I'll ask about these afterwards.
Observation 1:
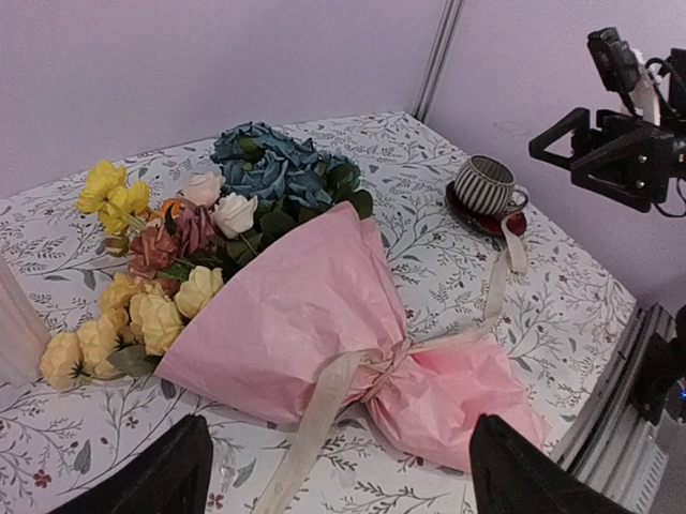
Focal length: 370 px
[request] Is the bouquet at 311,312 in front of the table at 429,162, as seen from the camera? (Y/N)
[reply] Y.
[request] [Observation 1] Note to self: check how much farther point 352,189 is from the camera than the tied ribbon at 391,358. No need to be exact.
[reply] 0.15 metres.
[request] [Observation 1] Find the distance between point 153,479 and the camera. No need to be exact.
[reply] 0.06 metres.
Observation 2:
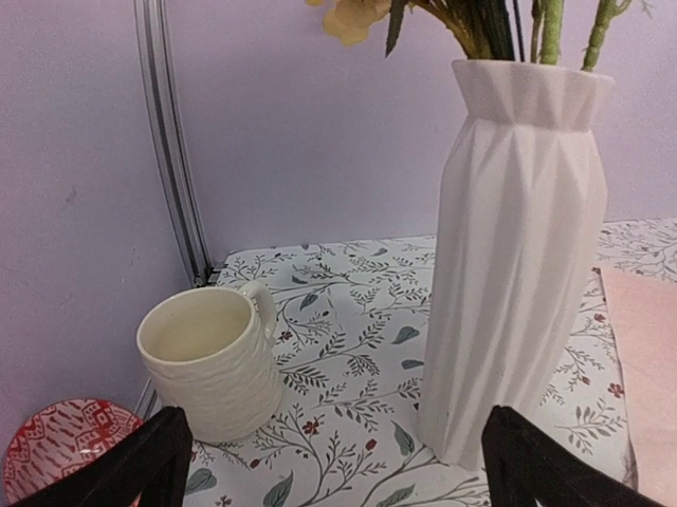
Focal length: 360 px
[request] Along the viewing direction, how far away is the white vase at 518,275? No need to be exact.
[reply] 0.13 metres.
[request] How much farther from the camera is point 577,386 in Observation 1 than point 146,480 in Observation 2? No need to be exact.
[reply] 0.32 metres.
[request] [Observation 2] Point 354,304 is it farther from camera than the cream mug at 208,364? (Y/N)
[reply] Y.
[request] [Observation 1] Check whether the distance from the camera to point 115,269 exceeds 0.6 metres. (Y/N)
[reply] N.
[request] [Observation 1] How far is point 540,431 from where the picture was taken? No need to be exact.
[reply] 0.30 metres.
